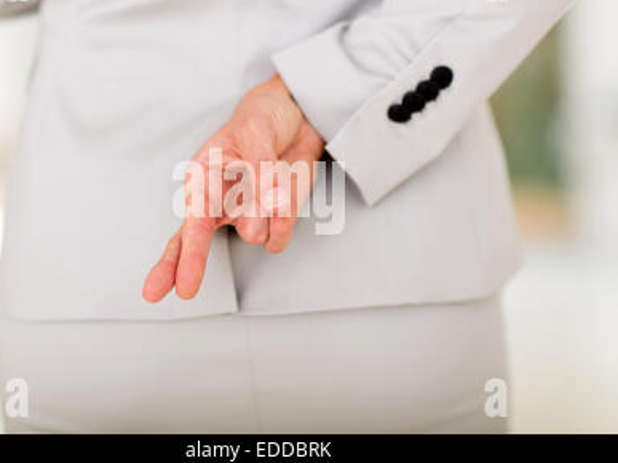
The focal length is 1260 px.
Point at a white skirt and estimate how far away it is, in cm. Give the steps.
Location: (261, 374)
Edge pixels: (2, 379), (505, 369)
Size in the image = √((505 − 2)² + (379 − 369)²) = 503 px
Actual size ≈ 37.0 cm
Depth = focal length × actual size ÷ size in the image = 1260 × 37.0 ÷ 503 = 92.7 cm
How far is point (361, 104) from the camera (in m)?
0.908
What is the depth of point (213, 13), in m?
0.925
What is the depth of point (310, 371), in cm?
92.0
